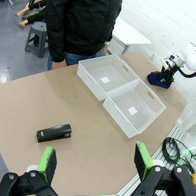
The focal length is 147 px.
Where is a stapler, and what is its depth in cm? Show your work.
Pixel: (54, 132)
Edge pixels: (36, 136), (71, 130)
Size in pixels = sqrt((71 - 36)^2 + (136 - 130)^2) = 36 px
True size ≈ 11.7 cm
Depth = focal length * true size / size in pixels = 147 * 11.7 / 36 = 47.8 cm
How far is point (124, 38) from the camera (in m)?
1.191
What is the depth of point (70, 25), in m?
0.637
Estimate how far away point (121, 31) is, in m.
1.274
